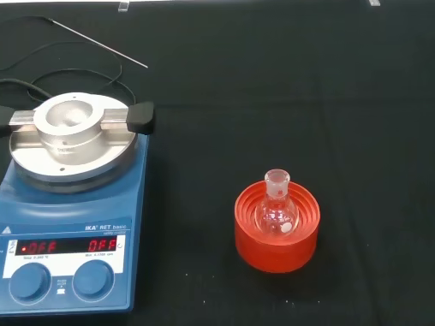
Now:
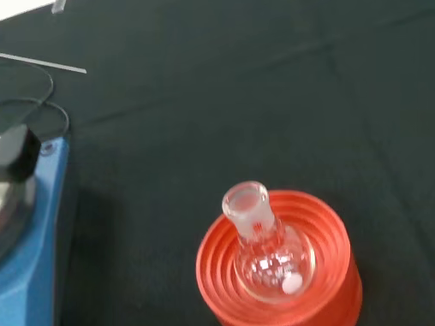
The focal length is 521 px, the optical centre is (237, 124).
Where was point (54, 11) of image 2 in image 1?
[119, 10]
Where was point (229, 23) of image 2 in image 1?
[255, 65]
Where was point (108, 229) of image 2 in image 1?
[164, 178]
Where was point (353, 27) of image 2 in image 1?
[338, 95]
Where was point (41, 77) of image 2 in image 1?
[112, 61]
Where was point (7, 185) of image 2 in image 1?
[134, 134]
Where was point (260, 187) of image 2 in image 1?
[287, 173]
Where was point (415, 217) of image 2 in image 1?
[352, 216]
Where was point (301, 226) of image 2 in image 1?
[294, 202]
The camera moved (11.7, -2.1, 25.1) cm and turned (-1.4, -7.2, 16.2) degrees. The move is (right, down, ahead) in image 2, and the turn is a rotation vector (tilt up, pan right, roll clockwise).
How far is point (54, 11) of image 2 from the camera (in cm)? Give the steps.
In image 1: (119, 10)
Lens distortion: small
Without the rotation = (119, 10) rotated by (1.4, 7.2, -16.2) degrees = (157, 27)
Shift in x = 157 - 54 = 103 px
Pixels from centre = 157 - 237 = -80 px
Depth = (focal length * move right - pixels from centre * move ahead) / shift = (521 * 11.7 - (-80) * 25.1) / 103 = (6095.7 - (-2008)) / 103 = 8103.7 / 103 = 78.7 cm
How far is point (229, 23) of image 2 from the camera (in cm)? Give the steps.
In image 1: (255, 65)
Lens distortion: small
Without the rotation = (255, 65) rotated by (1.4, 7.2, -16.2) degrees = (301, 40)
Shift in x = 301 - 229 = 72 px
Pixels from centre = 301 - 237 = 64 px
Depth = (focal length * move right - pixels from centre * move ahead) / shift = (521 * 11.7 - 64 * 25.1) / 72 = (6095.7 - 1606.4) / 72 = 4489.3 / 72 = 62.4 cm
